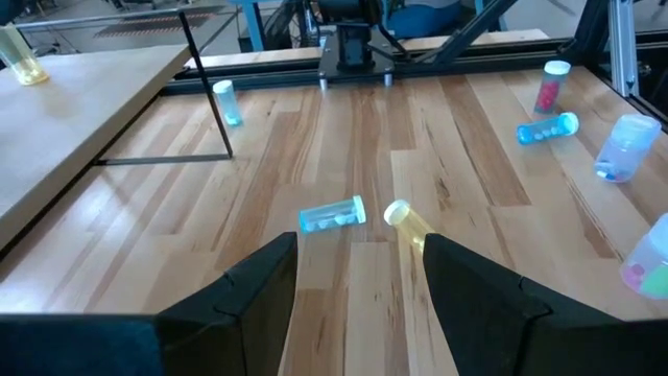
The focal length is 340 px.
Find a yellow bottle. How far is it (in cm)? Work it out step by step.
Location: (411, 226)
Endpoints: (399, 234), (418, 215)
Apparent size = √((418 − 399)² + (234 − 215)²) = 27 px
Physical size ≈ 2.5 cm
Distance = focal length × physical size / apparent size = 340 × 2.5 / 27 = 31.5 cm
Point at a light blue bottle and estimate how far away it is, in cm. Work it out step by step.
Location: (562, 125)
Endpoints: (516, 136), (577, 121)
Apparent size = √((577 − 516)² + (136 − 121)²) = 63 px
Physical size ≈ 6.9 cm
Distance = focal length × physical size / apparent size = 340 × 6.9 / 63 = 37.2 cm
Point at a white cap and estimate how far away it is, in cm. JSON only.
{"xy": [557, 67], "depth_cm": 40.6}
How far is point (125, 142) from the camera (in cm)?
50.6
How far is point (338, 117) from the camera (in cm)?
49.3
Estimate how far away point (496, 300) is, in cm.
6.8
